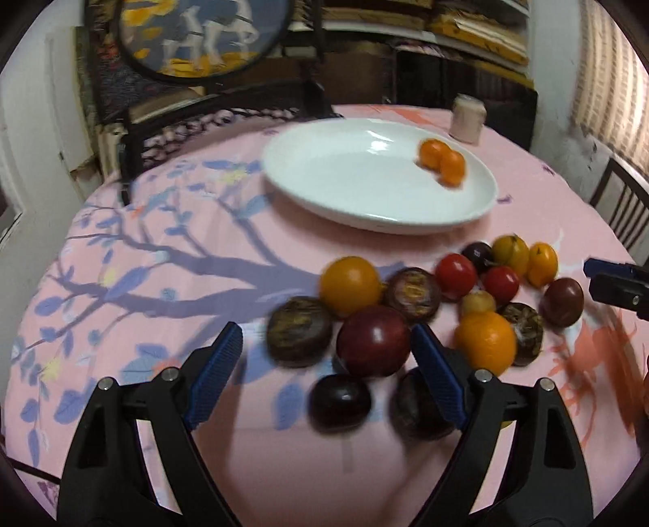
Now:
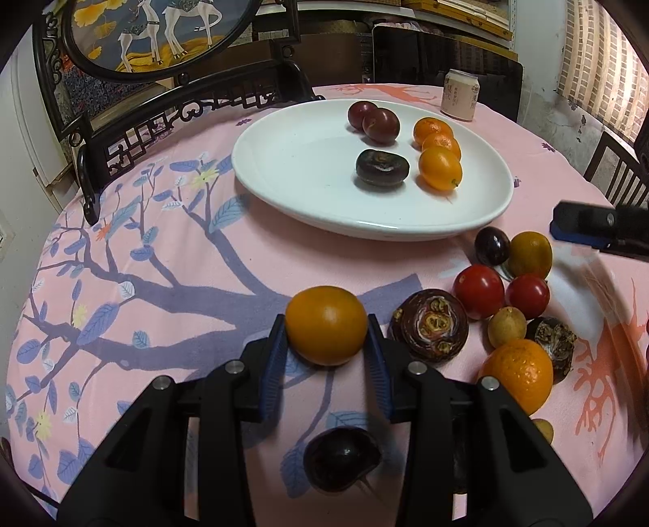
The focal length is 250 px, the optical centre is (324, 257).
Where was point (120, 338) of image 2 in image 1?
[148, 293]
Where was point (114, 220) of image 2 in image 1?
[148, 203]
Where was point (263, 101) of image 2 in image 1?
[289, 116]
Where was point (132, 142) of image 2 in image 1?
[167, 139]
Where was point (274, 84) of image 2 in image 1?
[299, 101]
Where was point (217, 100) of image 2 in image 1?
[248, 110]
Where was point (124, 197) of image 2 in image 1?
[158, 185]
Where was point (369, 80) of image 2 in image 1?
[389, 101]
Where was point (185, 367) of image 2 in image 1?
[209, 314]
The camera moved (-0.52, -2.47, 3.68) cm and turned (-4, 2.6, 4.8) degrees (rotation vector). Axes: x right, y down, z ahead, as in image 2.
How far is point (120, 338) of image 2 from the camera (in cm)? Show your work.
In image 1: (148, 293)
Lens distortion: too large to triangulate
Estimated depth: about 12.0 cm
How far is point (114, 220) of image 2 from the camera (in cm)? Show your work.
In image 1: (148, 203)
Lens distortion: too large to triangulate
Estimated depth: about 20.4 cm
